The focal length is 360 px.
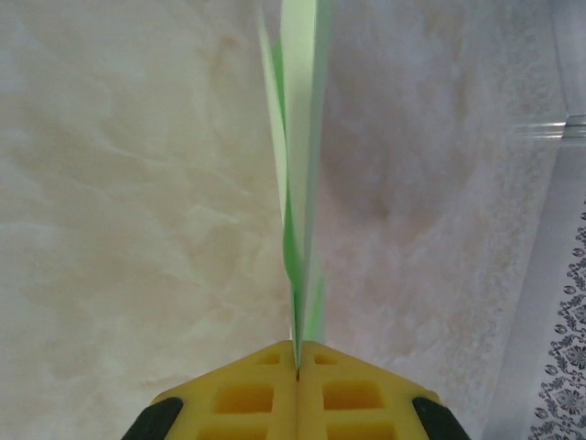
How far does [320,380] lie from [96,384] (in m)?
0.086

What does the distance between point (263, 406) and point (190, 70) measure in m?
0.108

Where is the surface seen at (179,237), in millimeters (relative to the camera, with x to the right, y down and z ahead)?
(-41, 5, 130)

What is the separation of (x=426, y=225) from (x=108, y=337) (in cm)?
22.0

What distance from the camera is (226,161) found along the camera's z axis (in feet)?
0.458

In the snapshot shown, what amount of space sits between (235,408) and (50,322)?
6.9 cm

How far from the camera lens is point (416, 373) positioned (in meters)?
0.289

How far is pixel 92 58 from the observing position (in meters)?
0.103

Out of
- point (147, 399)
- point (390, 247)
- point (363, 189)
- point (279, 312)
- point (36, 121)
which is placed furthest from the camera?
point (390, 247)

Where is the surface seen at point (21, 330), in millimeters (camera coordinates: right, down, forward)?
(-77, 30, 100)

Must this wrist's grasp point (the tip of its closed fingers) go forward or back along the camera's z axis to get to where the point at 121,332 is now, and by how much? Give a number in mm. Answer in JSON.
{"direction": "forward", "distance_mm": 27}

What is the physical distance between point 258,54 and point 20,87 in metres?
0.083

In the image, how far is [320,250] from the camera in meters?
0.185

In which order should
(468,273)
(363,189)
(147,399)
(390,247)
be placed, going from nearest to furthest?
1. (147,399)
2. (363,189)
3. (390,247)
4. (468,273)

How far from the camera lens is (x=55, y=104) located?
0.324ft

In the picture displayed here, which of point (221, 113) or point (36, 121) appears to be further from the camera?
point (221, 113)

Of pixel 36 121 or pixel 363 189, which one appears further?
pixel 363 189

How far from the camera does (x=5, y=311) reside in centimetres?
9.7

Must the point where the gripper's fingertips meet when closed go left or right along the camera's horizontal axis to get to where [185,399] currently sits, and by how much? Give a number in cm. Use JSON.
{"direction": "left", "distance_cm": 2.0}

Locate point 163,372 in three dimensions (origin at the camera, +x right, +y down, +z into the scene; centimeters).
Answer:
(-4.8, 5.5, 13.3)

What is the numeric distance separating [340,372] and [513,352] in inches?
22.09

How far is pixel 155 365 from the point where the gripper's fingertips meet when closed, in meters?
0.065

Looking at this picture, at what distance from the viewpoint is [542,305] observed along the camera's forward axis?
1.744ft

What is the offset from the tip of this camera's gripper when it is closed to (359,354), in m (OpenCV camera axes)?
(0.041, 0.046, 0.131)

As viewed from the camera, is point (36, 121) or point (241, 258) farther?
point (241, 258)

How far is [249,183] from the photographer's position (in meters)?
0.149

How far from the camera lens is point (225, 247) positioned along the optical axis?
0.145 m
